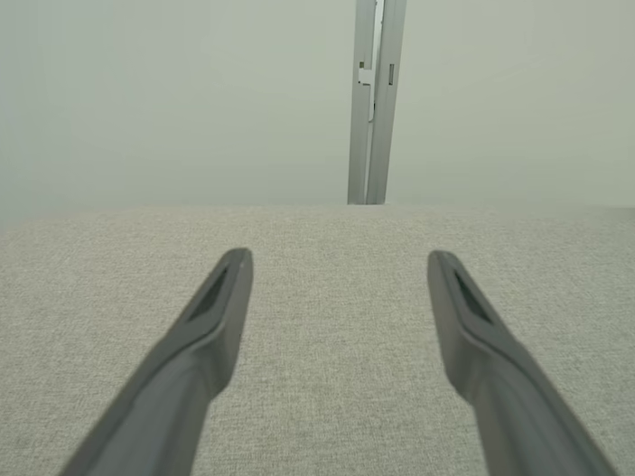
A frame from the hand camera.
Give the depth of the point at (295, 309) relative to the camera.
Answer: The distance from the camera to the point at (295, 309) is 337 millimeters.
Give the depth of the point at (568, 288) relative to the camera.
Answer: The distance from the camera to the point at (568, 288) is 367 millimeters.
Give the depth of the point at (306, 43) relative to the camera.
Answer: The distance from the camera to the point at (306, 43) is 739 millimeters.
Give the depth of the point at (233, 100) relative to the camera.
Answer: The distance from the camera to the point at (233, 100) is 771 millimeters.
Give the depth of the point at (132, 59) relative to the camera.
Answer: The distance from the camera to the point at (132, 59) is 729 millimeters.
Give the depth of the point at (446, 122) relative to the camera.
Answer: The distance from the camera to the point at (446, 122) is 818 millimeters.
